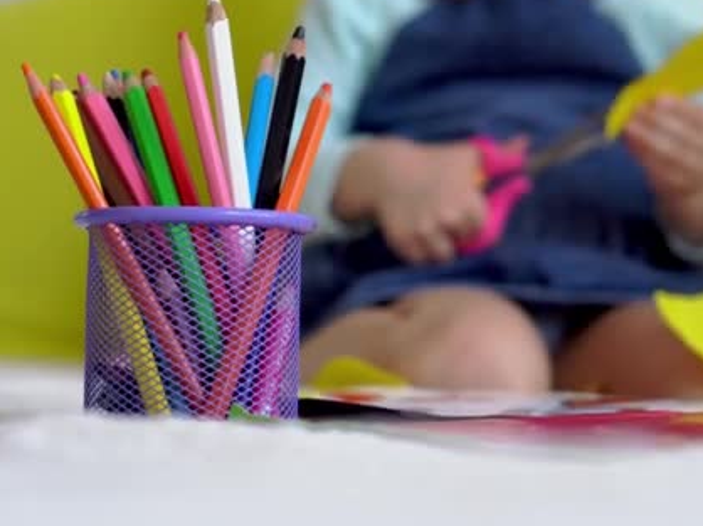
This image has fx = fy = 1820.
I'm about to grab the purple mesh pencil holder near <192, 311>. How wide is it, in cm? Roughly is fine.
9
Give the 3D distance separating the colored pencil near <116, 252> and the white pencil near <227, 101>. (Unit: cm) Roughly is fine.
8
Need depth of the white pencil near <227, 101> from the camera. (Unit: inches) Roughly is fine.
30
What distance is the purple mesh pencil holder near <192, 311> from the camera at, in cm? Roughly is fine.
75
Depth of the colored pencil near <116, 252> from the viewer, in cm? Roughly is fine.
75
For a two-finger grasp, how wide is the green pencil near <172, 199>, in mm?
7
